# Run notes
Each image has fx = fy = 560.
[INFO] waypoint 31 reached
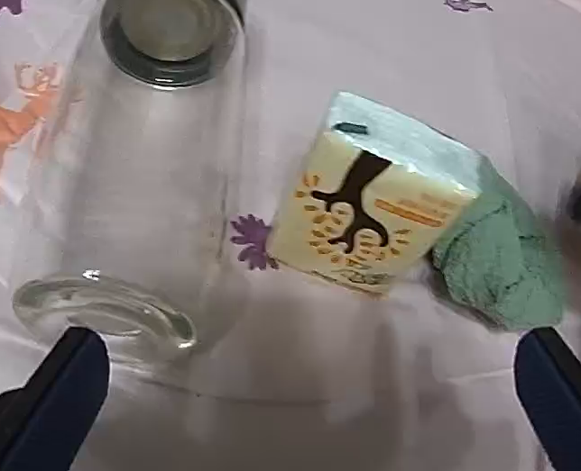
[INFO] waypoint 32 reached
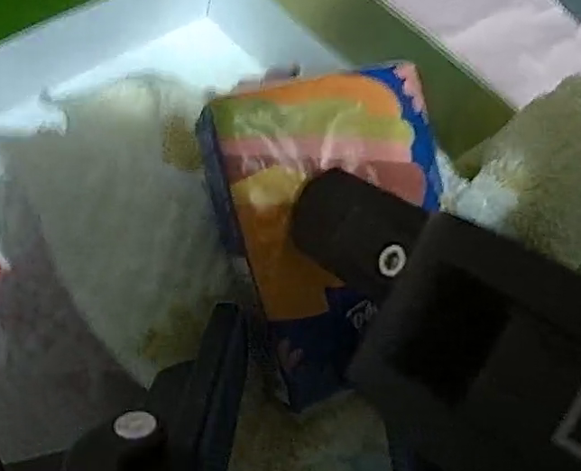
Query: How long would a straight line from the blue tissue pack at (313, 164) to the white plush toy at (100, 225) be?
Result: 0.047 metres.
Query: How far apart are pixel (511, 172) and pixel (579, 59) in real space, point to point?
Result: 0.293 metres.
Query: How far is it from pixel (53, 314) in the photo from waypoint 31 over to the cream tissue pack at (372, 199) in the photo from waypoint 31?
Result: 0.104 metres.
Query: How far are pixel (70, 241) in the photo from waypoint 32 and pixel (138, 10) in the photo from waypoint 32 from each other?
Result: 0.143 metres.
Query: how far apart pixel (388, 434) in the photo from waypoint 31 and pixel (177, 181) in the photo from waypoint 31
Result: 0.128 metres.
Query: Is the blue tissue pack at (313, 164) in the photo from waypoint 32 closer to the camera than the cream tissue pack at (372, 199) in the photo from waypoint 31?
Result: Yes.
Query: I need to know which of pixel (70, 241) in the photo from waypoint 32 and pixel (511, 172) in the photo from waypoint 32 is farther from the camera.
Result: Pixel (511, 172) in the photo from waypoint 32.
